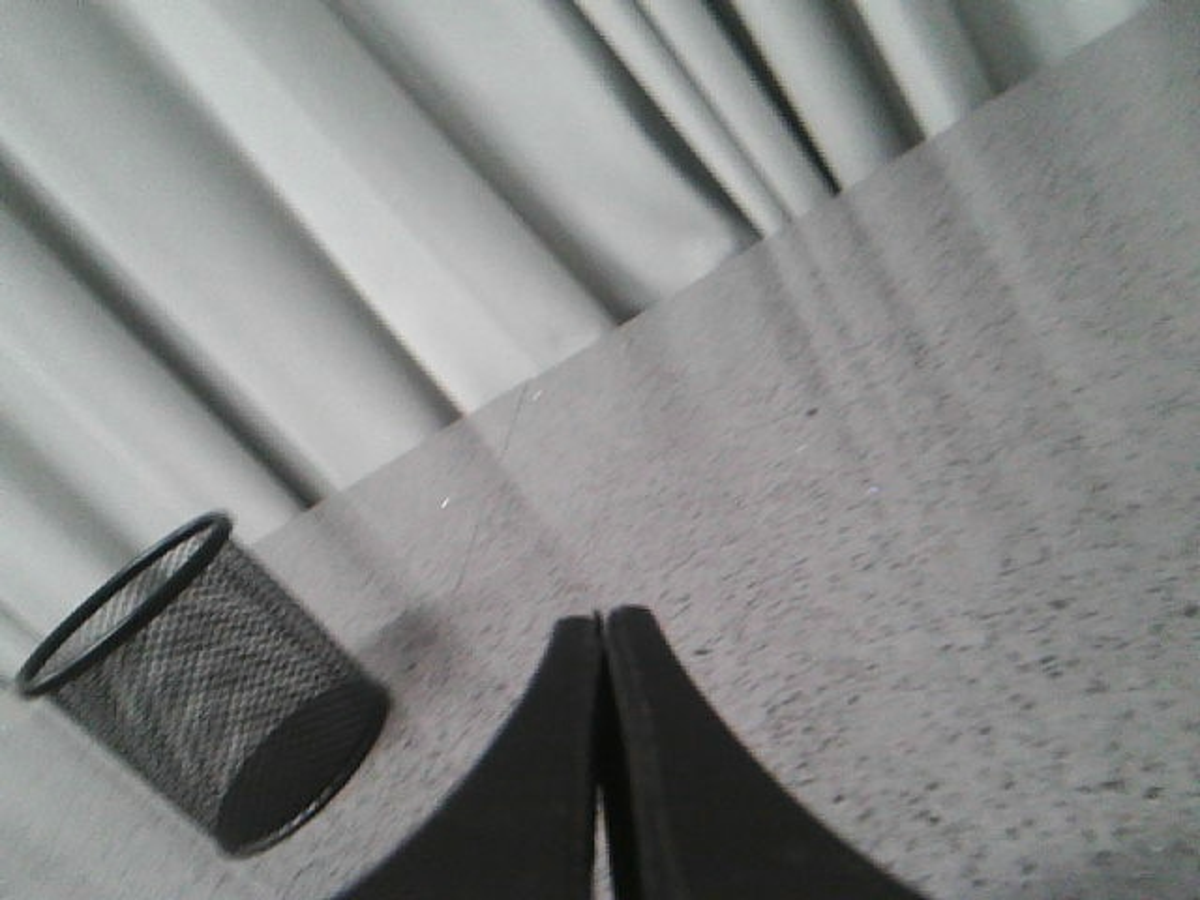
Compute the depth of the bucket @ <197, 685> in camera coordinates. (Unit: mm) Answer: Its depth is about 310 mm.
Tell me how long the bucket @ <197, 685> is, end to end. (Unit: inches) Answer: 5.0 in.
